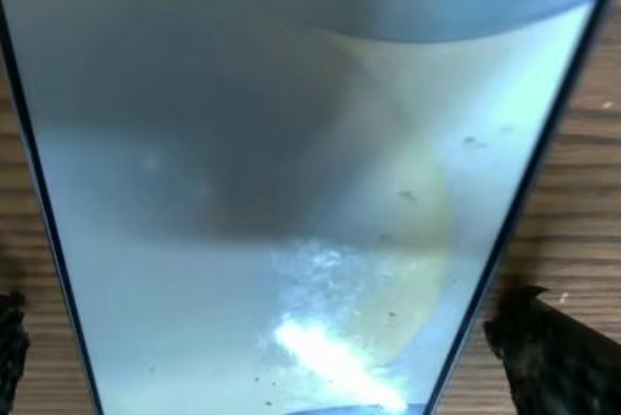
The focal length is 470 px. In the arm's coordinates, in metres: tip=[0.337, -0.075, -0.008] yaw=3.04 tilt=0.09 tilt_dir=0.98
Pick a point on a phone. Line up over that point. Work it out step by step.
Phone: pixel (293, 61)
Spot straight below the gripper: (243, 322)
Error right in the picture ≈ 0.006 m
Error up in the picture ≈ 0.056 m
Picture right, in the arm's axes = (cos(yaw), sin(yaw)) = (cos(3.04), sin(3.04)) = (-0.995, 0.101)
Picture up, in the arm's axes = (-sin(yaw), cos(yaw)) = (-0.101, -0.995)
Move = error right × picture right + error up × picture up = 0.006 × (-0.995, 0.101) + 0.056 × (-0.101, -0.995) = (-0.012, -0.055) m
Goal = tip + move = (0.337, -0.075) + (-0.012, -0.055) = (0.325, -0.130) m
Distance to move = √((-0.012)² + (-0.055)²) = 0.056 m
Lined up already (within 0.02 m)? 0.056 ≥ 0.02, so no
